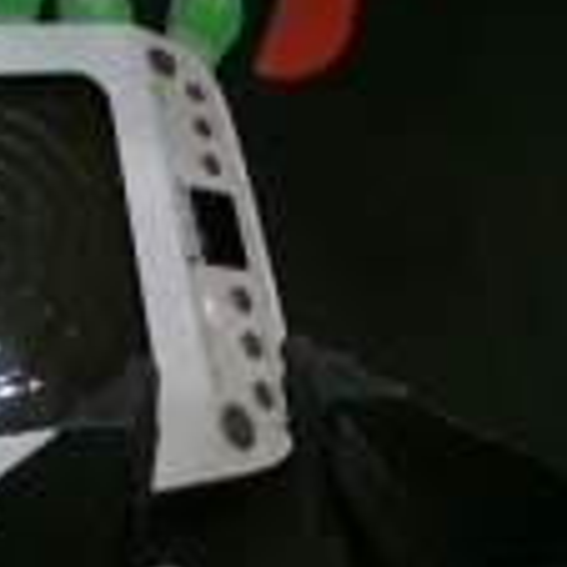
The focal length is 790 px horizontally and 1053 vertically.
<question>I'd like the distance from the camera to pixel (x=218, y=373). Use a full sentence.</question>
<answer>The photo places pixel (x=218, y=373) at a depth of 24.5 centimeters.</answer>
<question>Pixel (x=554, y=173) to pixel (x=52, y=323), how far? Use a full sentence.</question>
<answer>The distance separating pixel (x=554, y=173) and pixel (x=52, y=323) is roughly 23.8 centimeters.</answer>
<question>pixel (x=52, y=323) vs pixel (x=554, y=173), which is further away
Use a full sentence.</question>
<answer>Looking at pixel (x=52, y=323) and pixel (x=554, y=173), the one further back is pixel (x=554, y=173).</answer>
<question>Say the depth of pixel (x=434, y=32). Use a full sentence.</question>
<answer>Pixel (x=434, y=32) has a depth from the camera of 38.5 centimeters.</answer>
